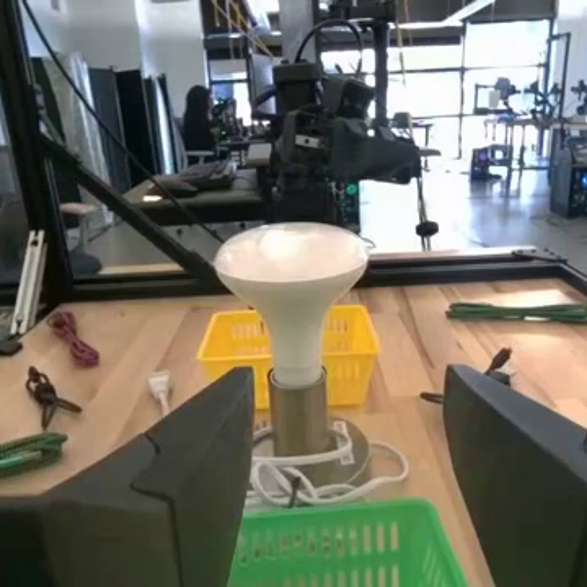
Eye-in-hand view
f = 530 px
**Seen from the camera, would moving rightward make the gripper's sideways miss of the white plug located at (162, 377) worse?**
yes

**Would taping a card over the left half of the image leave the white plug located at (162, 377) mostly uncovered?**
no

